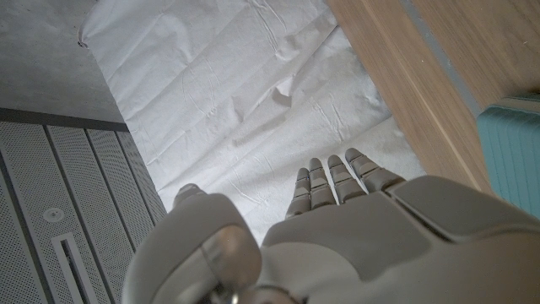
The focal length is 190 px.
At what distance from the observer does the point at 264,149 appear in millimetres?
651

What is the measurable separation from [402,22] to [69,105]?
175.3cm

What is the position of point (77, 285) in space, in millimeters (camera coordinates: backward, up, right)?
(-934, -571, -967)

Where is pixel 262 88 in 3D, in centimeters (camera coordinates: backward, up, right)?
(-64.7, 23.2, -2.8)

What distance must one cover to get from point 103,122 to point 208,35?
4.360 ft

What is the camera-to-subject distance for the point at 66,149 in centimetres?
116.5

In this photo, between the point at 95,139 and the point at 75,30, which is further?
the point at 95,139

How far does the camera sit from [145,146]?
783 mm

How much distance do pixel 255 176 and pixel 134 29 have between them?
76.4 centimetres

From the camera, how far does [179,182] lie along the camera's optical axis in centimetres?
74.0

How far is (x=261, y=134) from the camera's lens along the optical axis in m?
0.628

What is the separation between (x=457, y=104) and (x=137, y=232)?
1.663 m

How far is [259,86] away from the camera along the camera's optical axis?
0.655m

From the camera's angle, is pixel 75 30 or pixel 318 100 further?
pixel 75 30

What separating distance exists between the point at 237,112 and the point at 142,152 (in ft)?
1.488

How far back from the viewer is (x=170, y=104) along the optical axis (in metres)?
0.739

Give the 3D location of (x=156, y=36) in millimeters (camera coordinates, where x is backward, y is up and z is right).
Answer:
(-755, 462, -462)

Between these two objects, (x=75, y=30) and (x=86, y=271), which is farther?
(x=86, y=271)

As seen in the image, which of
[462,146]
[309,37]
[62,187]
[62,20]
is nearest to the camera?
[462,146]

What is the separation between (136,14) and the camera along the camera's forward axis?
771mm

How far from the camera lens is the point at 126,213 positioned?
129.9 centimetres

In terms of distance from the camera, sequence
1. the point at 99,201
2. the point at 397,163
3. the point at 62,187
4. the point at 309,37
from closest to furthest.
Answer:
the point at 397,163 < the point at 309,37 < the point at 62,187 < the point at 99,201

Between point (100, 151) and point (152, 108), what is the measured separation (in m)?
0.939
